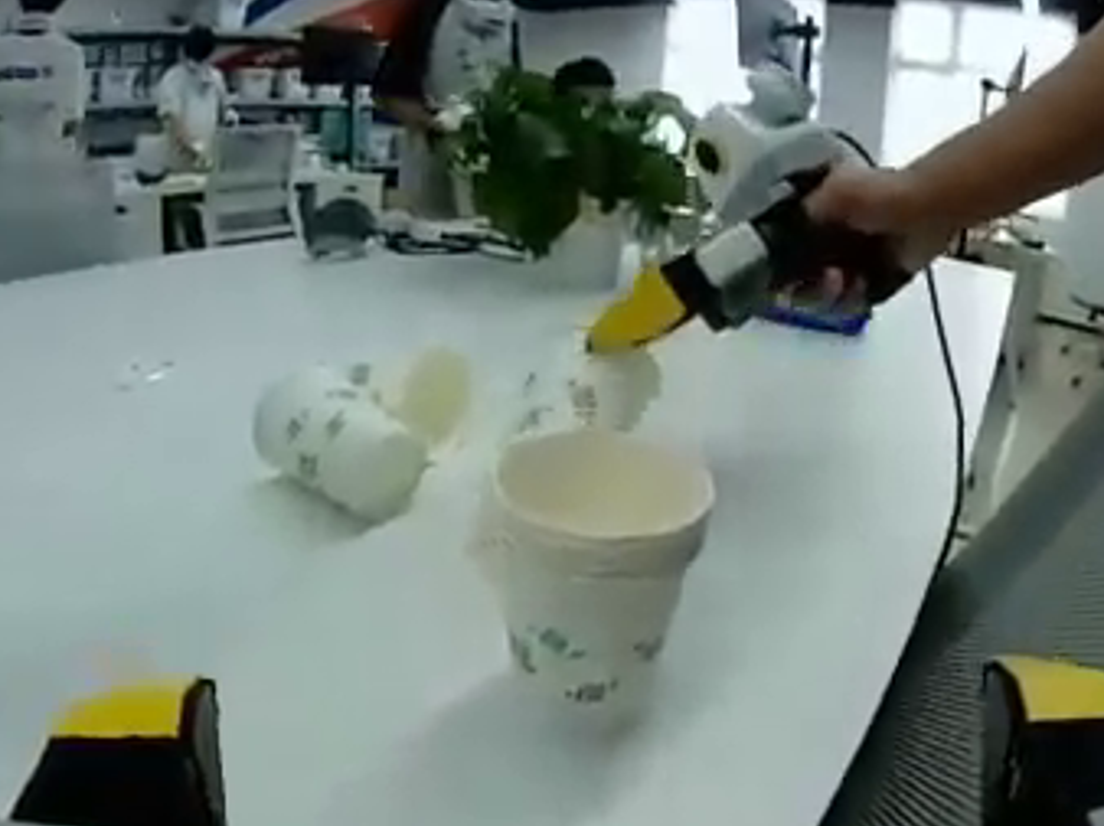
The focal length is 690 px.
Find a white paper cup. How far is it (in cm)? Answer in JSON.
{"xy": [324, 432], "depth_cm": 34.4}
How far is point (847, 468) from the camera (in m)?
0.469
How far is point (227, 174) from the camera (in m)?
2.659
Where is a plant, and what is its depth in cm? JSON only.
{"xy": [540, 148], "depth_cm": 82.6}
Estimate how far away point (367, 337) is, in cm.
67.8
